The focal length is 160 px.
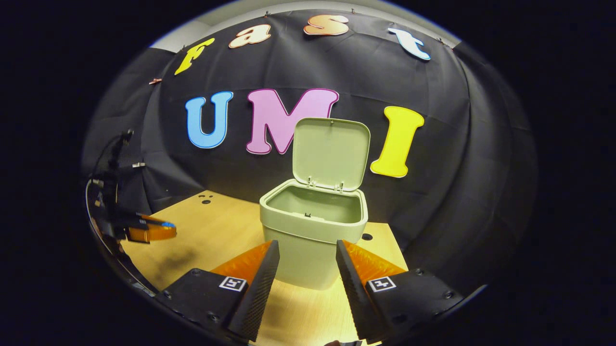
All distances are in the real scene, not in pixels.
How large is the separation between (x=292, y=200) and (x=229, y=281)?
0.397 m

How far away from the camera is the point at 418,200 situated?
0.569 metres

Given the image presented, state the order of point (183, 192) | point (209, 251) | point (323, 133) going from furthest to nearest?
1. point (183, 192)
2. point (209, 251)
3. point (323, 133)

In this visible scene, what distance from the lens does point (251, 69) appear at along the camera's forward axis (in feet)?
1.472

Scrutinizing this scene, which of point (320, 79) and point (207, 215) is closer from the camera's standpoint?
point (320, 79)

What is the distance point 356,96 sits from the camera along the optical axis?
447 mm

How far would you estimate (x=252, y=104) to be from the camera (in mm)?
512

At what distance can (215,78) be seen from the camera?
0.465m

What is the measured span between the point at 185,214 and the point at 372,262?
0.846 meters

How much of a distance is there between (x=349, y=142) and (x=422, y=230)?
67.4cm

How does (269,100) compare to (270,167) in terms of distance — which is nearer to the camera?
(269,100)

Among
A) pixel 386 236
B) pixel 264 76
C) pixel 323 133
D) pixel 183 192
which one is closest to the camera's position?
pixel 323 133

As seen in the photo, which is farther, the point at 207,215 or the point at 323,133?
the point at 207,215

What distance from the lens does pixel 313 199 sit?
456 millimetres

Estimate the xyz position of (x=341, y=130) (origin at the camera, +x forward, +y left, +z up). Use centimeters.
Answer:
(35.7, -8.1, 13.4)

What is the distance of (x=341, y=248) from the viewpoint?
0.124 metres

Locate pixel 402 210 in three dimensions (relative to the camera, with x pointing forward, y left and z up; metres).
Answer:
(0.611, -0.435, -0.166)

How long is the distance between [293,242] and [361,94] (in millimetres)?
543

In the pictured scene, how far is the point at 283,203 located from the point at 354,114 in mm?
404

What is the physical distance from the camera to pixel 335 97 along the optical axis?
0.459 meters

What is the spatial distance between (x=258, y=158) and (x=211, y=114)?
0.347m

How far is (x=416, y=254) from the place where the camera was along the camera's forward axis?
0.573 metres

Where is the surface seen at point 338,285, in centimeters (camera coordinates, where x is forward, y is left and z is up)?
(34.1, -8.8, -35.4)
